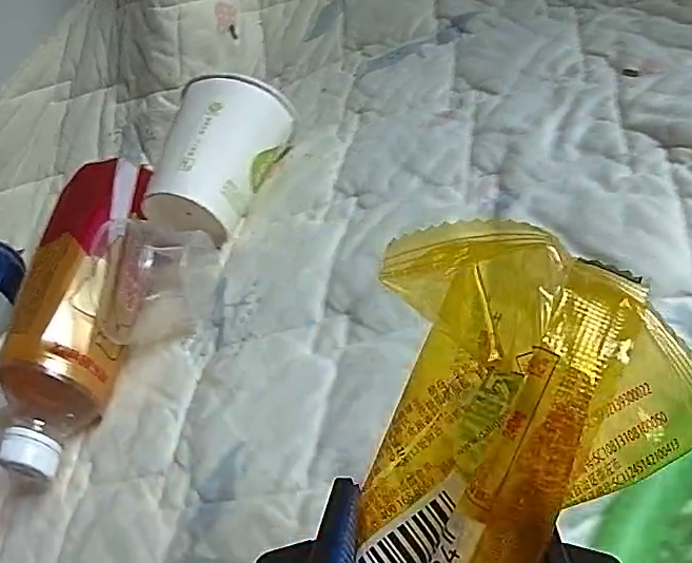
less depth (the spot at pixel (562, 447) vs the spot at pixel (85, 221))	spot at pixel (562, 447)
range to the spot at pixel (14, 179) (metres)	0.52
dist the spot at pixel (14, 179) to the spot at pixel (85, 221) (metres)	0.25
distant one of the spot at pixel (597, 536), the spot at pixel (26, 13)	spot at pixel (26, 13)
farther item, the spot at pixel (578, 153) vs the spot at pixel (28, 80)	spot at pixel (28, 80)
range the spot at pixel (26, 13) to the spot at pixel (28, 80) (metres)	0.07
